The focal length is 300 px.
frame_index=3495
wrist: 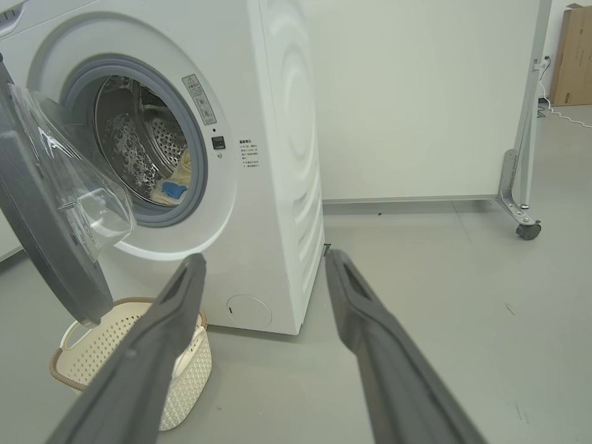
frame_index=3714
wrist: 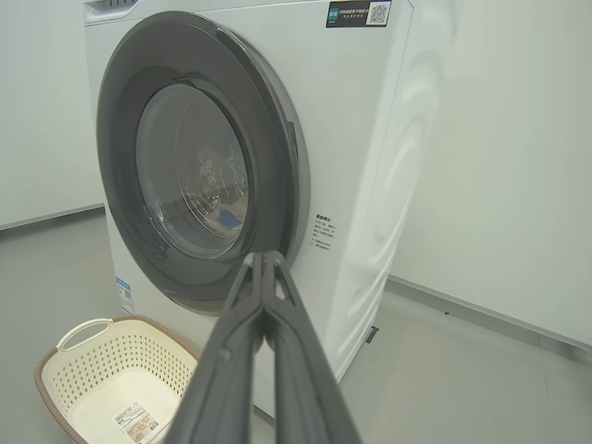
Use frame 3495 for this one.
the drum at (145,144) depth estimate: 74.5 cm
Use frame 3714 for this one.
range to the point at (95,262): 96.1 cm
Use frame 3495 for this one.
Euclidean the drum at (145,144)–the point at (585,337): 105.4 cm
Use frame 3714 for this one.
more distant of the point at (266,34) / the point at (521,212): the point at (521,212)
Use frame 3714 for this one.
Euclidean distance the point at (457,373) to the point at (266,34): 83.7 cm
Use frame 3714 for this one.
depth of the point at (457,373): 77.0 cm
